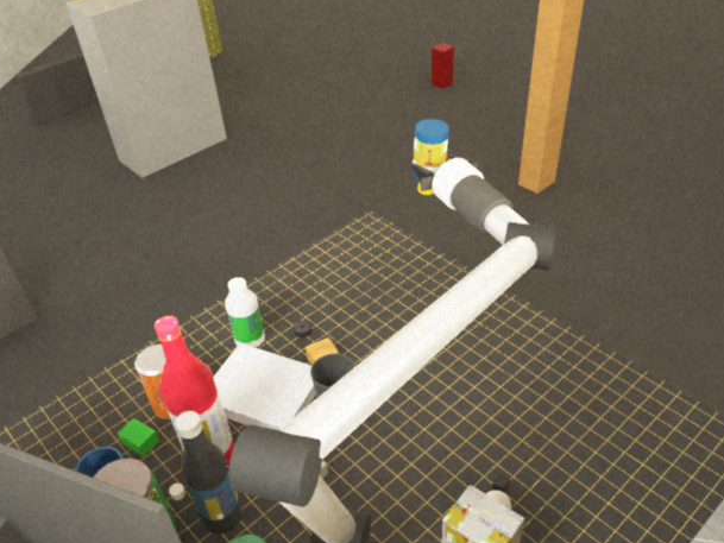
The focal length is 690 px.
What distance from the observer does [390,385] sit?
2.194 ft

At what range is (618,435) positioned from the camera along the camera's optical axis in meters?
1.086

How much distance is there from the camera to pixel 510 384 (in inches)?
46.33

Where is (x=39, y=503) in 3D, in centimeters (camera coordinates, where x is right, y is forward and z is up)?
(-30.5, 64.5, -22.0)

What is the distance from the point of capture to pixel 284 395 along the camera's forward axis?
1150mm

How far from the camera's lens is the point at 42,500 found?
25.10 inches

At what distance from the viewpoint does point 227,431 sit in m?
1.050

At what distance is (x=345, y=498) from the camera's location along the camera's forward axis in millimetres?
1027

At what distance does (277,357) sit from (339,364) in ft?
0.501

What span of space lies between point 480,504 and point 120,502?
1.578ft

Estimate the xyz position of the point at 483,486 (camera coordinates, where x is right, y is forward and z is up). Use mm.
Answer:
(183, 1030, -325)

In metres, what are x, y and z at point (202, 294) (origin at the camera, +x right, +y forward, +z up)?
(-0.584, 2.527, -0.085)

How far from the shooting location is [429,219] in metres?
2.798

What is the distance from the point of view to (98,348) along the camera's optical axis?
234.4 cm
